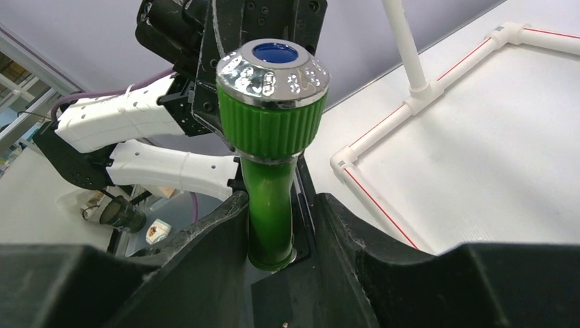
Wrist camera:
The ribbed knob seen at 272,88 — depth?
The camera is 0.089 m from the ribbed knob seen at 272,88.

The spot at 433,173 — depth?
The camera is 0.453 m from the spot at 433,173.

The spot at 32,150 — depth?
The camera is 2.520 m from the spot at 32,150.

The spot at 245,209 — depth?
The camera is 0.120 m from the spot at 245,209.

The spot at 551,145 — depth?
The camera is 0.382 m from the spot at 551,145.

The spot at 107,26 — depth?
The camera is 0.556 m from the spot at 107,26.

